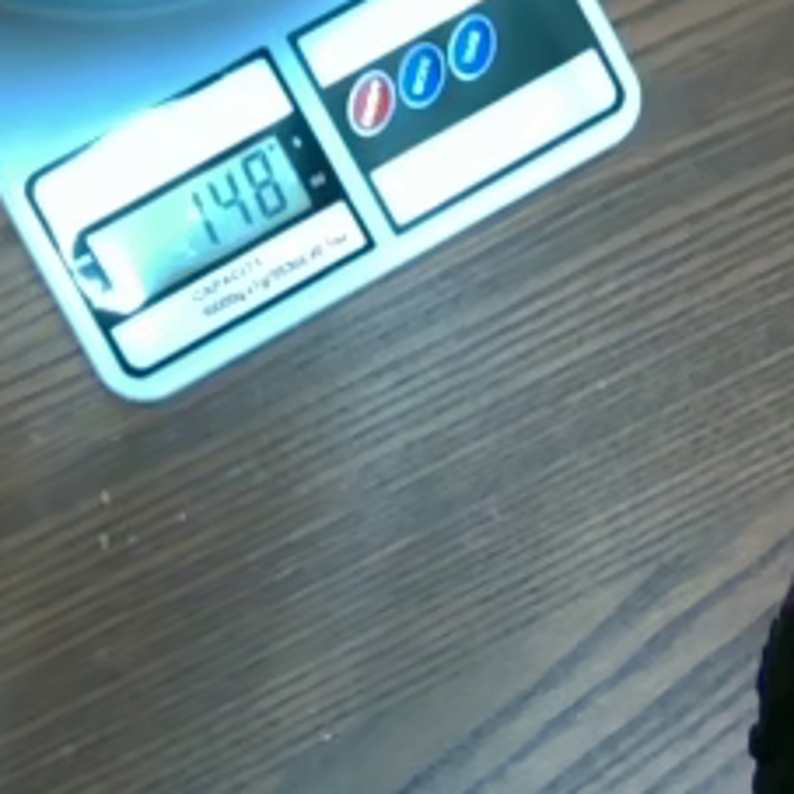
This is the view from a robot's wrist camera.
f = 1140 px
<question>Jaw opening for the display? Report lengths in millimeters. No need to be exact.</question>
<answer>20 millimeters</answer>
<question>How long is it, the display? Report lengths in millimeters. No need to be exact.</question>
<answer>Best guess, 52 millimeters.</answer>
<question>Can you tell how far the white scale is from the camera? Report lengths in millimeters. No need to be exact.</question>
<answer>It's roughly 277 millimeters from the lens.</answer>
